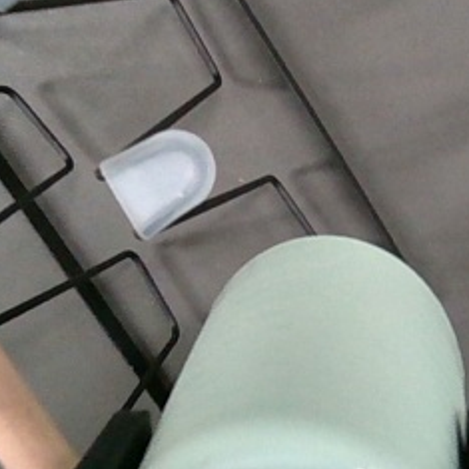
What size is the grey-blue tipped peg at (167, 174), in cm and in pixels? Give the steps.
Physical span ≈ 2.7 cm
Edge pixels: (120, 205), (209, 148)
Span in pixels = √((209 - 120)² + (205 - 148)²) = 106 px
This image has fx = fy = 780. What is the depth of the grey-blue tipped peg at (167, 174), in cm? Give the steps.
Distance = focal length · physical span / span in pixels = 780 · 2.7 / 106 = 19.9 cm
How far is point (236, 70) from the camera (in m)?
0.33
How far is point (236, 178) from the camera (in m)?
0.34
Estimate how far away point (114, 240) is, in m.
0.35
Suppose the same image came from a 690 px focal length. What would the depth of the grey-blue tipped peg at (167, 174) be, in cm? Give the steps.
Distance = focal length · physical span / span in pixels = 690 · 2.7 / 106 = 17.6 cm
